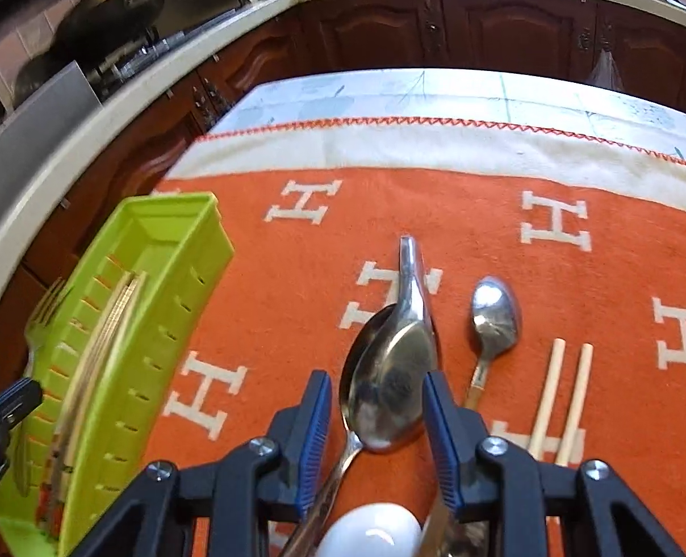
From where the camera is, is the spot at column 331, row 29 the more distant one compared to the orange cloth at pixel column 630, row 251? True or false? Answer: True.
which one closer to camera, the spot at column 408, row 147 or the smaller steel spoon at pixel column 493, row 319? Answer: Looking at the spot at column 408, row 147 and the smaller steel spoon at pixel column 493, row 319, the camera sits closer to the smaller steel spoon at pixel column 493, row 319.
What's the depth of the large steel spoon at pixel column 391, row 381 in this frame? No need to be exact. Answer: The large steel spoon at pixel column 391, row 381 sits 5 inches from the camera.
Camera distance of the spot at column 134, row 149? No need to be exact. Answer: From where the picture was taken, the spot at column 134, row 149 is about 16 inches away.
